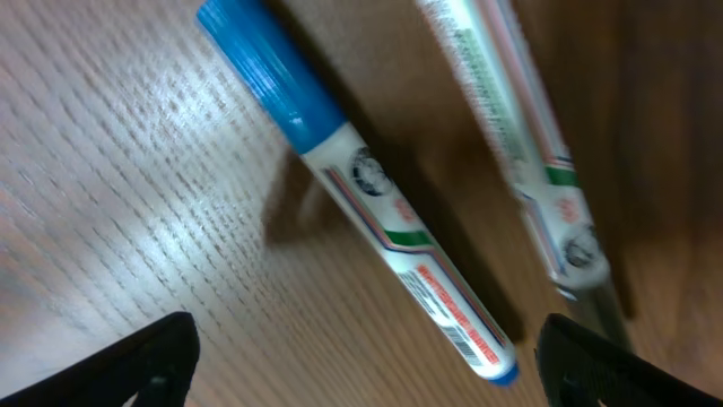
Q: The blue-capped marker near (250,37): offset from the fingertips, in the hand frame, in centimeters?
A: 2.4 centimetres left; 7.0 centimetres up; 1.9 centimetres forward
